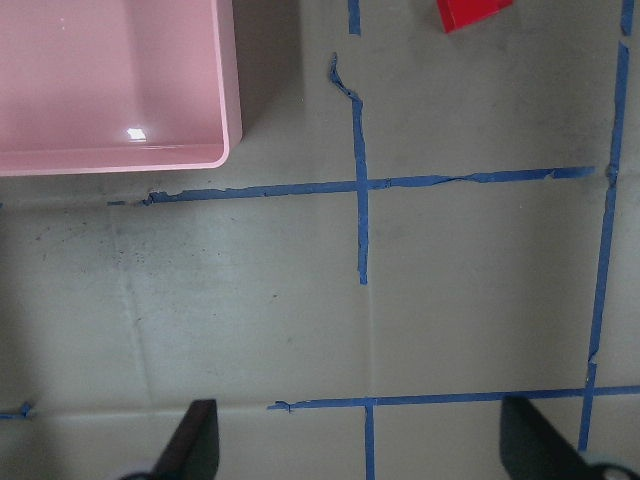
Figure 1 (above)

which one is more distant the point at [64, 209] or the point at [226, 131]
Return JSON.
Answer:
{"estimate": "point at [64, 209]"}
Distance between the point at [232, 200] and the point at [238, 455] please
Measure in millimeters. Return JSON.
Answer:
{"estimate_mm": 297}
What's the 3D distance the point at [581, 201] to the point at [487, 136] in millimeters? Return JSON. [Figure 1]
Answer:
{"estimate_mm": 114}
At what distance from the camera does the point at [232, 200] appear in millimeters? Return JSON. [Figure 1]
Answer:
{"estimate_mm": 455}
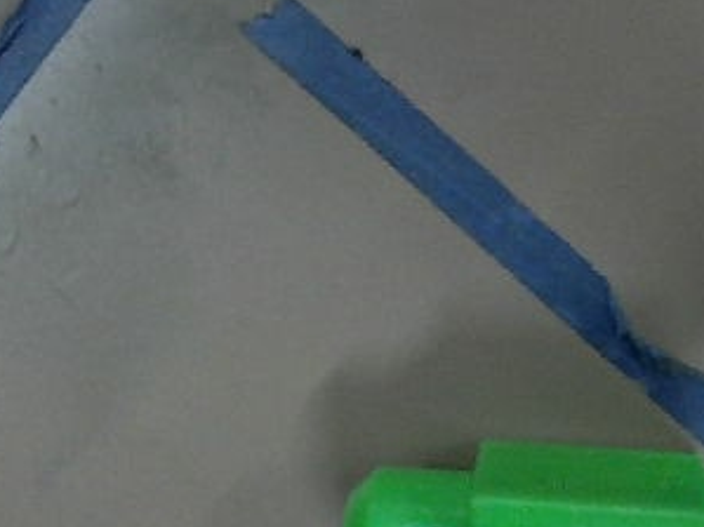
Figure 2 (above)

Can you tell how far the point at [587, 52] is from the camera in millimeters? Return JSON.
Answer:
{"estimate_mm": 178}
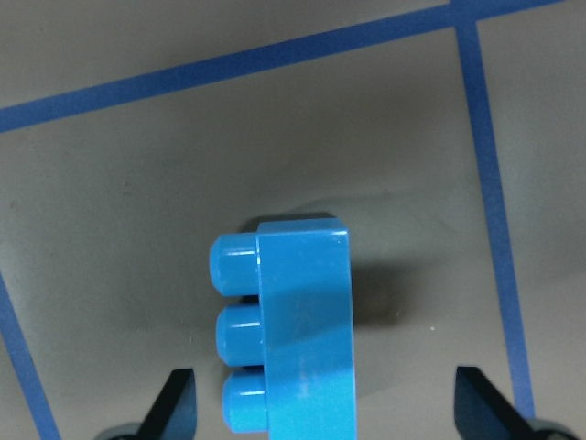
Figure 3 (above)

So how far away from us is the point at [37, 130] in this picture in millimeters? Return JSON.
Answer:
{"estimate_mm": 184}
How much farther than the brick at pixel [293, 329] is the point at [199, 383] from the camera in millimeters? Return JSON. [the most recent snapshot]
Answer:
{"estimate_mm": 28}
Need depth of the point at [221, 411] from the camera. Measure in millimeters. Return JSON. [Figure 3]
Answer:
{"estimate_mm": 210}
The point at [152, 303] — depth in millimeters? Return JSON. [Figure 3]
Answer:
{"estimate_mm": 199}
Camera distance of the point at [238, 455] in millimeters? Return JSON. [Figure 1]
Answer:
{"estimate_mm": 533}
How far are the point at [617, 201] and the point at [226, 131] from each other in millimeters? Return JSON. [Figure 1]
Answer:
{"estimate_mm": 374}
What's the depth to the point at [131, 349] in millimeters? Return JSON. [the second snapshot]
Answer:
{"estimate_mm": 196}
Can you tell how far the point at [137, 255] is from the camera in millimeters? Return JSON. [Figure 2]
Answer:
{"estimate_mm": 194}
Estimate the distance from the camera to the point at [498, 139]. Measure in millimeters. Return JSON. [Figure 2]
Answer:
{"estimate_mm": 182}
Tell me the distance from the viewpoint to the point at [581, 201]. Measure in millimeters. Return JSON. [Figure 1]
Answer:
{"estimate_mm": 448}
